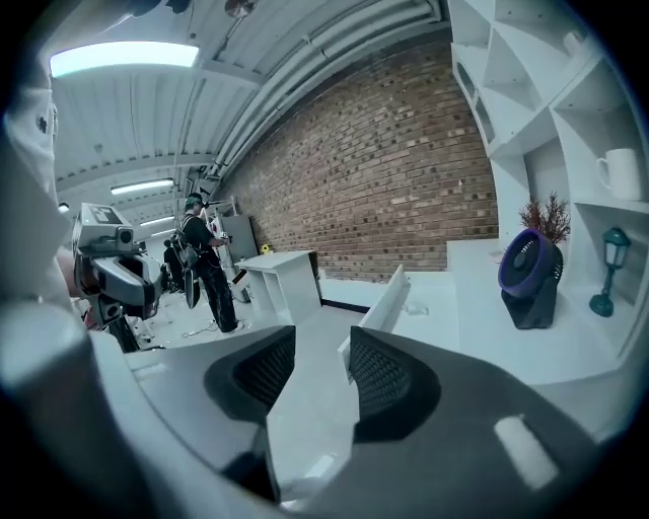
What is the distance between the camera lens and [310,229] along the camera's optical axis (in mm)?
1823

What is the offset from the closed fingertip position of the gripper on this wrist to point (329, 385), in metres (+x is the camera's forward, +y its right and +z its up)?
(0.764, 0.038, -0.840)

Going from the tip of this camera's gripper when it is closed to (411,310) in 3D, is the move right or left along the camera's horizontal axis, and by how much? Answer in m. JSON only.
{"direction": "right", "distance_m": 0.340}

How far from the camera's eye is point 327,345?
1273mm

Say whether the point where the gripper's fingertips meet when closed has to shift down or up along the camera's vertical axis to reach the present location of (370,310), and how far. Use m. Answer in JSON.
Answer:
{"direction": "down", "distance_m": 0.122}

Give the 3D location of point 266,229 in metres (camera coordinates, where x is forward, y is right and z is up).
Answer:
(2.440, -0.973, 0.446)

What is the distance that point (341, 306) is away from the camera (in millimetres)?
1819

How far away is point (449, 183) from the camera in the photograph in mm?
857

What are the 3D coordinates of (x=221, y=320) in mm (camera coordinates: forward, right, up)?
(1639, -1301, -817)

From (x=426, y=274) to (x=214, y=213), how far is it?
122.25 inches

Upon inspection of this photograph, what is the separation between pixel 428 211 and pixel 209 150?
366.7 centimetres

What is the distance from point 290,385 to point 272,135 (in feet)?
9.16

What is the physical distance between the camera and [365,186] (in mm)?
1262

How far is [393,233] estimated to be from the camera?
1.24 metres

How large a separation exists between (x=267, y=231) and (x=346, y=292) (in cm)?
162.0

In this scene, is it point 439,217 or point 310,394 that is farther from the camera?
point 439,217

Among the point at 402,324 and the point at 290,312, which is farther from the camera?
the point at 290,312

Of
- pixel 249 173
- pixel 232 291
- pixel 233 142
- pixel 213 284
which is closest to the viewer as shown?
pixel 213 284

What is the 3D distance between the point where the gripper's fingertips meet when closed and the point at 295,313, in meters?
1.65

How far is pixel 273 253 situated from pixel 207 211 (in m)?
1.67

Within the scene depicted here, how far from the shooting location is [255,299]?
85.68 inches

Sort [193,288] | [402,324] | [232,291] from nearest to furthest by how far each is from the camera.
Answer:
[402,324]
[193,288]
[232,291]

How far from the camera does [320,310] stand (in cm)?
186.2

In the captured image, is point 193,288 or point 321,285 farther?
point 321,285

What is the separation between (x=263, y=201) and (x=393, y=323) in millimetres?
2429

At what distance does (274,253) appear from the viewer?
2.25 m

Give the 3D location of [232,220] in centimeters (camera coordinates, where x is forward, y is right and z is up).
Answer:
(239.4, -159.4, 62.3)
